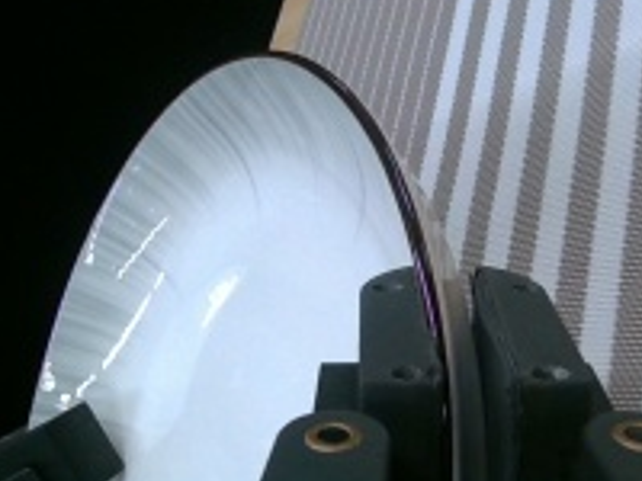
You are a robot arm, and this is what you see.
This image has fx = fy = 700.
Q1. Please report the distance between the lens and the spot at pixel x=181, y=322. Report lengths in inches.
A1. About 8.3 in.

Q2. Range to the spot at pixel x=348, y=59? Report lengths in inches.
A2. About 15.7 in.

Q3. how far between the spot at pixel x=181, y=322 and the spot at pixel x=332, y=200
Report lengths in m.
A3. About 0.069 m.

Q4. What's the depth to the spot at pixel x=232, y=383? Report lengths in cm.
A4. About 19.5 cm.

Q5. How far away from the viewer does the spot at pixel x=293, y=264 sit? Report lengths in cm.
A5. About 18.5 cm.

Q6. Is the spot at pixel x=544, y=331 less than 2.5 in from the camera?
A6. No.

